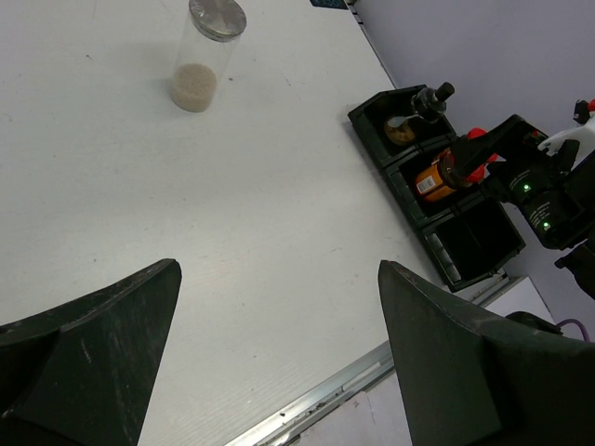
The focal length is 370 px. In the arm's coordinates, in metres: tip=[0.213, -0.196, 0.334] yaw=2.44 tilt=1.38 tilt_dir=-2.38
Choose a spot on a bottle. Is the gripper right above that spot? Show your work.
Bottle: pixel (216, 22)
Where the gripper would land: (153, 357)
Gap right in the image ≈ -0.015 m (measured parallel to the ground, though from here the point appears right of the landing spot)
Gap up in the image ≈ 0.348 m
Image right, in the arm's axes = (cos(yaw), sin(yaw)) = (cos(2.44), sin(2.44)) = (-0.764, 0.645)
Image up, in the arm's axes = (-sin(yaw), cos(yaw)) = (-0.645, -0.764)
Move = gap right × image right + gap up × image up = -0.015 × (-0.764, 0.645) + 0.348 × (-0.645, -0.764) = (-0.213, -0.276) m
Target = tip + move = (0.213, -0.196) + (-0.213, -0.276) = (0.000, -0.472) m
Length of the move = √((-0.213)² + (-0.276)²) = 0.349 m
Lined up (within 0.02 m)? 0.349 ≥ 0.02, so no
